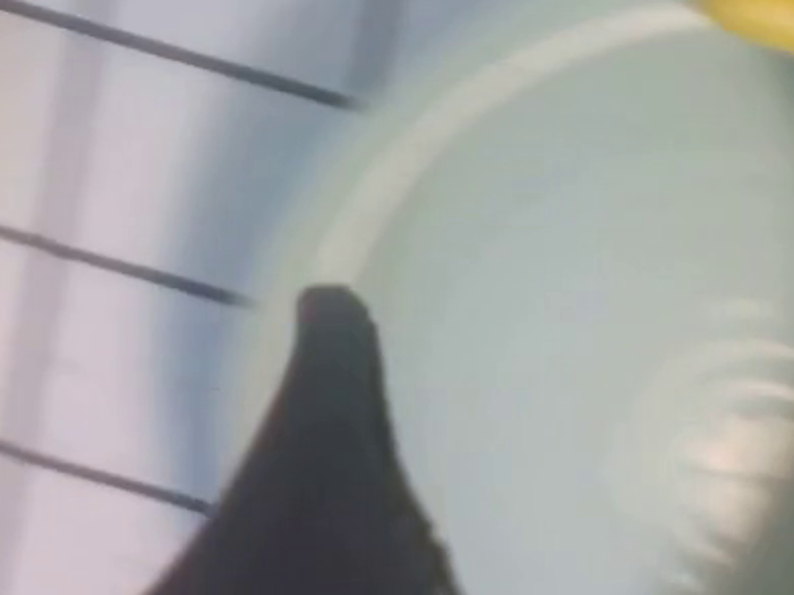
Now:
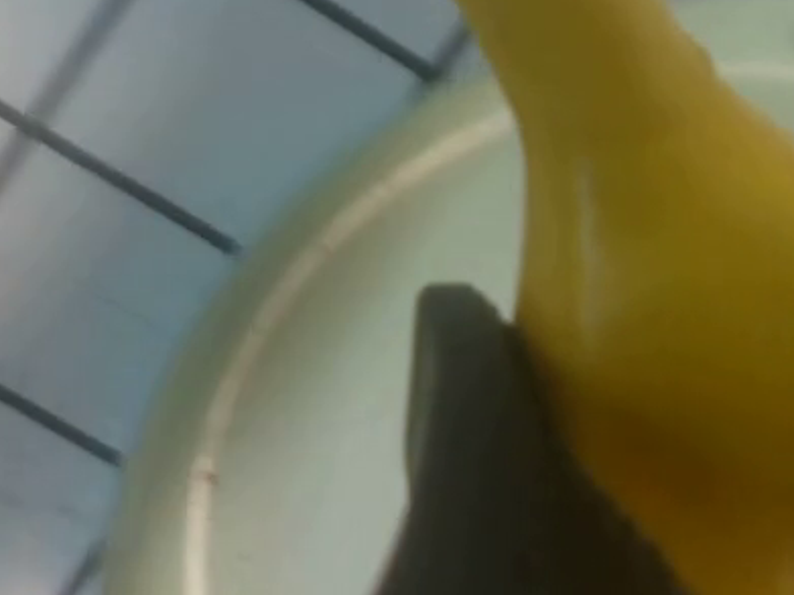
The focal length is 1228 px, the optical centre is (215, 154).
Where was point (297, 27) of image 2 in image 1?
[184, 82]
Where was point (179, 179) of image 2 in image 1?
[123, 243]
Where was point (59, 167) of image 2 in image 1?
[17, 261]
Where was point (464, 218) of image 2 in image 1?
[376, 208]
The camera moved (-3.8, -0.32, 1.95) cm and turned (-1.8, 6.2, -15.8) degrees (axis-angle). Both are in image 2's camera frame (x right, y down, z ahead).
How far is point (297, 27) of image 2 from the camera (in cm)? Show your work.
In image 1: (184, 82)
Lens distortion: small
Corrected for the turn = (184, 82) rotated by (1.8, -6.2, 15.8) degrees = (78, 19)
Parallax in x = 78 - 297 = -219 px
Pixels from centre = 78 - 215 = -137 px
Depth = (focal length * move right - pixels from centre * move ahead) / parallax = (1228 * (-3.8) - (-137) * 1.95) / (-219) = (-4666.4 - (-267.15)) / (-219) = -4399.25 / (-219) = 20.1 cm
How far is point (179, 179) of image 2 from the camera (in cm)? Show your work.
In image 1: (123, 243)
Lens distortion: small
Corrected for the turn = (123, 243) rotated by (1.8, -6.2, 15.8) degrees = (-26, 159)
Parallax in x = -26 - 179 = -205 px
Pixels from centre = -26 - 215 = -241 px
Depth = (focal length * move right - pixels from centre * move ahead) / parallax = (1228 * (-3.8) - (-241) * 1.95) / (-205) = (-4666.4 - (-469.95)) / (-205) = -4196.45 / (-205) = 20.5 cm
